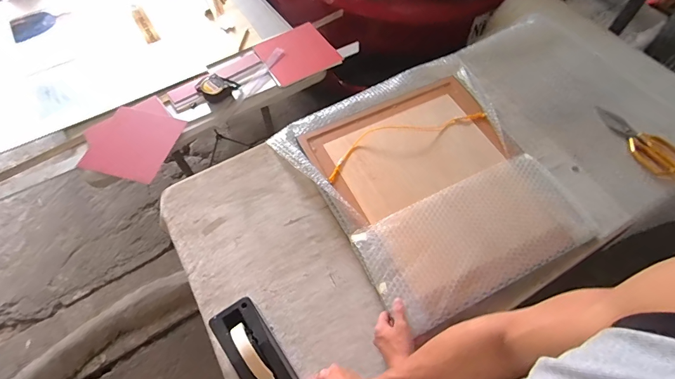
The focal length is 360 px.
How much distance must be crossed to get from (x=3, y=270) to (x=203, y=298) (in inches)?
56.01

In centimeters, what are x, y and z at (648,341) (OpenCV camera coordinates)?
(17.7, 8.7, 20.7)

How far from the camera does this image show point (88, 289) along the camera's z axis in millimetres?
1508

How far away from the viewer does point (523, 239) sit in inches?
29.31

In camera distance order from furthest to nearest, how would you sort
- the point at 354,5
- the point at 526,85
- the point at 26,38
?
the point at 354,5, the point at 26,38, the point at 526,85

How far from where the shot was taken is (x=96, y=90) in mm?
1003

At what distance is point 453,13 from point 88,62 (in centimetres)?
131.6

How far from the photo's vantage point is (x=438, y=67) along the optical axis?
39.44 inches

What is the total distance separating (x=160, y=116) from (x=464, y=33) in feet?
3.950

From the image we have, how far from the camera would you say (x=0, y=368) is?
1.365m

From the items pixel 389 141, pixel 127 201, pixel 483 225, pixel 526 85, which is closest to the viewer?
pixel 483 225

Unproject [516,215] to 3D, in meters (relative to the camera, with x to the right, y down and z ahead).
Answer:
(0.377, 0.056, 0.769)

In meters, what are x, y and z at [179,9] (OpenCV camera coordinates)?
(-0.513, -0.582, 1.180)

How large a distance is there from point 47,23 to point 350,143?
1083mm

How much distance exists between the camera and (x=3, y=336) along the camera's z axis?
143.6cm

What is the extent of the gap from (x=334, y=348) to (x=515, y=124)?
0.683 meters

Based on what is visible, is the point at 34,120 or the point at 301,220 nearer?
the point at 301,220

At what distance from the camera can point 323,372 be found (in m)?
0.570

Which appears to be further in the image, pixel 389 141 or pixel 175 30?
pixel 175 30

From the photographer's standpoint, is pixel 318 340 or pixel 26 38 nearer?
pixel 318 340

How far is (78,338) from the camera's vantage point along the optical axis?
1.415 meters

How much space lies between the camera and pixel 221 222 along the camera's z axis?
810 mm

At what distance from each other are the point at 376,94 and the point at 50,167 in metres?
0.831
